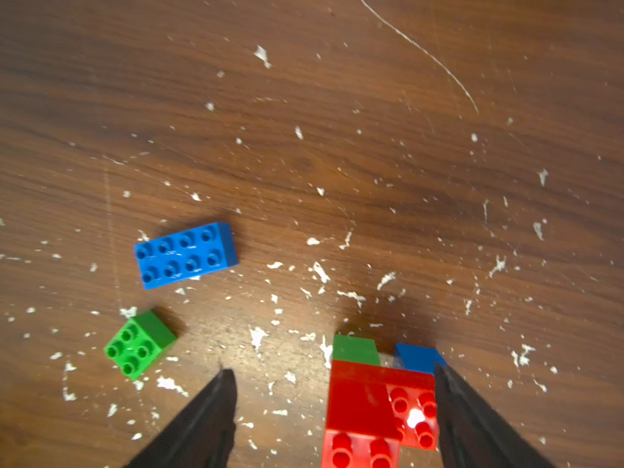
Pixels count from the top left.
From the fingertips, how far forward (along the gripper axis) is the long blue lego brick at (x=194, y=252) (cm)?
About 9.9cm.
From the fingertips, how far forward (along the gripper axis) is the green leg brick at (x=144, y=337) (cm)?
About 7.6cm.
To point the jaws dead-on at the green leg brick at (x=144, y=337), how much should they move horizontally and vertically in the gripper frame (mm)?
Move 134mm left and 59mm down.
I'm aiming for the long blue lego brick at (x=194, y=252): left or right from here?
Left, judging by the image.
